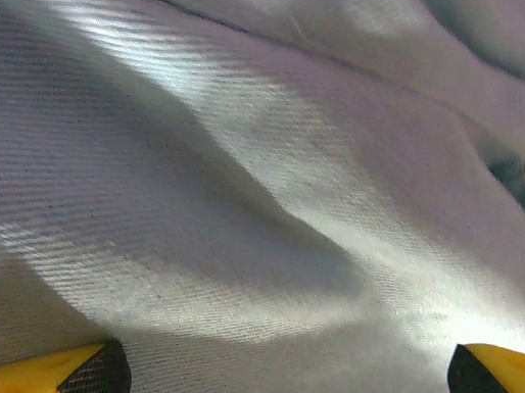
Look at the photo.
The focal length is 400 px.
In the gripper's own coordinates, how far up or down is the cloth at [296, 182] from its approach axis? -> It's 3.0 cm up in the gripper's frame.
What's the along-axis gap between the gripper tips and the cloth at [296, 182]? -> 2.3 cm or so.
